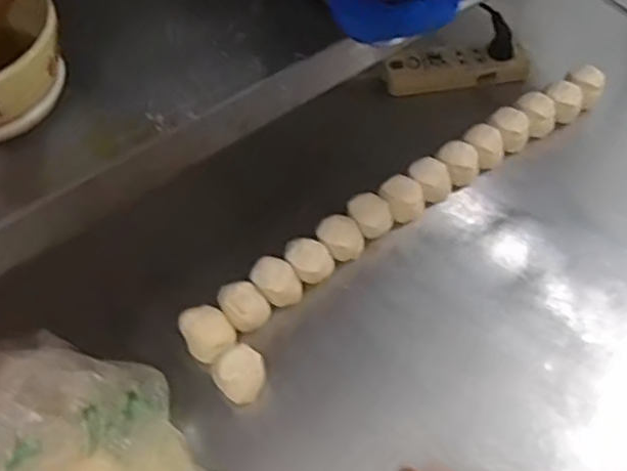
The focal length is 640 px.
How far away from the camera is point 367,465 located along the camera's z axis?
593mm

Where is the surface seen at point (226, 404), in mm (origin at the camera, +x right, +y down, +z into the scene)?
(-83, 163, 618)

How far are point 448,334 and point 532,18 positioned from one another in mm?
544

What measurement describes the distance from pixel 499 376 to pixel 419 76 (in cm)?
39.9

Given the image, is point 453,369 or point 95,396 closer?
point 95,396

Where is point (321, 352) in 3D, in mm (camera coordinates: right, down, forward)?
(8, 117, 639)

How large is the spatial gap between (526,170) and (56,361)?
1.797 ft

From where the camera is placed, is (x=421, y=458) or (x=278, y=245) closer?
(x=421, y=458)

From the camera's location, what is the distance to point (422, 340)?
2.123 ft

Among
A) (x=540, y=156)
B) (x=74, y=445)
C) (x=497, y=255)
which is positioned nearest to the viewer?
(x=74, y=445)

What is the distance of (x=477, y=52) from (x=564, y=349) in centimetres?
39.8

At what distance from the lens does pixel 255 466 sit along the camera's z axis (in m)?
0.587

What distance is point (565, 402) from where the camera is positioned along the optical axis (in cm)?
61.0

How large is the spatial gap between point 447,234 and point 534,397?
0.651 ft

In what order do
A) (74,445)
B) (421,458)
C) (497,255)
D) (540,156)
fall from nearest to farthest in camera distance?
(74,445), (421,458), (497,255), (540,156)

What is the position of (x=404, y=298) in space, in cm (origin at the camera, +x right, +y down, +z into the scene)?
(9.7, 6.7, 67.5)

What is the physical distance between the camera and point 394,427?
0.610 metres

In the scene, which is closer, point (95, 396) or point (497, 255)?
point (95, 396)

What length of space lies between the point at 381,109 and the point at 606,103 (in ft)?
1.214

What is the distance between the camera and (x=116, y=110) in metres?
0.421

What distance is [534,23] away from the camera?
36.91 inches

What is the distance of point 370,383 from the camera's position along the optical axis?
62.8 centimetres

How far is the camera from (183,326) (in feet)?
2.048
